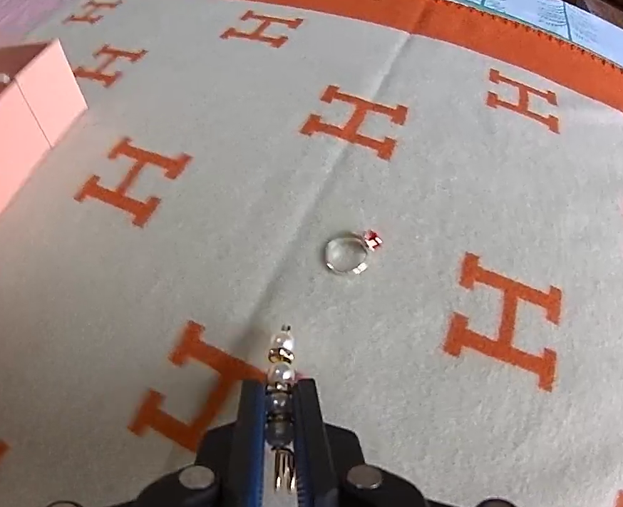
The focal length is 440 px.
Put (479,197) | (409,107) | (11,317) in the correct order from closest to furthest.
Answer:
1. (11,317)
2. (479,197)
3. (409,107)

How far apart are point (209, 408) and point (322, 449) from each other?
0.07m

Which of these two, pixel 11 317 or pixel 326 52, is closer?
pixel 11 317

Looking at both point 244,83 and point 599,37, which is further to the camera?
point 599,37

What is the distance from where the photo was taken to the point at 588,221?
0.18 metres

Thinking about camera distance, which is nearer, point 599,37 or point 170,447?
point 170,447

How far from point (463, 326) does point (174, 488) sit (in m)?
0.12

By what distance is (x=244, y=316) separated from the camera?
0.15 meters

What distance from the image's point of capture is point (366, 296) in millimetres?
156

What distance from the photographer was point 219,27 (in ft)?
0.88

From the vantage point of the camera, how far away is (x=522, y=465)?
122mm

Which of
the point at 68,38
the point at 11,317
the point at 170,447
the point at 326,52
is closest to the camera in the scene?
the point at 170,447

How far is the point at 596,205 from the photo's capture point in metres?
0.18

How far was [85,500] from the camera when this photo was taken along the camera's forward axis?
4.45 inches

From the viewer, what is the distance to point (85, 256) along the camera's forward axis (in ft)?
0.54

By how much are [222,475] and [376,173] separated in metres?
0.15

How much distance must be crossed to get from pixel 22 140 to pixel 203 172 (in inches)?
3.96

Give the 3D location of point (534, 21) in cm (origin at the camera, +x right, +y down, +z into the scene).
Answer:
(19.4, -19.9, 29.9)

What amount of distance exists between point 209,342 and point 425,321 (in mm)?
76

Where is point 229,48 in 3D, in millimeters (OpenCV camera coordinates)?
(-49, -129, 250)

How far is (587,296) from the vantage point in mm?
156

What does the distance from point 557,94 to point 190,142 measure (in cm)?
22.3

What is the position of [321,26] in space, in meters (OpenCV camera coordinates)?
(0.009, -0.152, 0.266)
